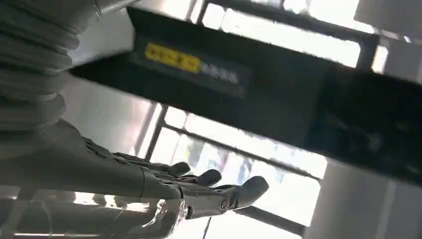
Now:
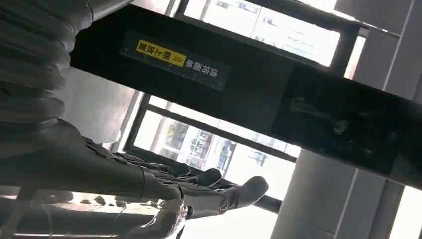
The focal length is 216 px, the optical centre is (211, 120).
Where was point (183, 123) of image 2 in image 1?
[199, 141]
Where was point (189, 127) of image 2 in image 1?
[204, 145]
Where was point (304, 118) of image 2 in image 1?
[345, 127]
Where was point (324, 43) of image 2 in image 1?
[342, 56]
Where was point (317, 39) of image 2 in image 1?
[334, 52]
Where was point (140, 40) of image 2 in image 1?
[151, 46]
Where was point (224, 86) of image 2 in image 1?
[246, 92]
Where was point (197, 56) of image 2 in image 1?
[214, 60]
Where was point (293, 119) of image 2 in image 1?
[331, 128]
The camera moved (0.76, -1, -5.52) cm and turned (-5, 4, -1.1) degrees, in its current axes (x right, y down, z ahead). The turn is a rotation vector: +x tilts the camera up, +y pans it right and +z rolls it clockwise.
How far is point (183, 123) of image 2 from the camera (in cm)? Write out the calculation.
Same point in image 1: (199, 141)
Lens distortion: small
With the camera's turn undone = (199, 141) rotated by (5, -4, 1.1) degrees = (184, 122)
Disparity in x = 184 - 183 = 1 px, too small to triangulate
Estimated depth ≈ 267.8 cm
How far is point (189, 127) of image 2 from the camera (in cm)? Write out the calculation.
Same point in image 1: (204, 145)
Lens distortion: small
With the camera's turn undone = (204, 145) rotated by (5, -4, 1.1) degrees = (189, 126)
Disparity in y = 126 - 127 = -1 px, too small to triangulate
Estimated depth ≈ 271.5 cm
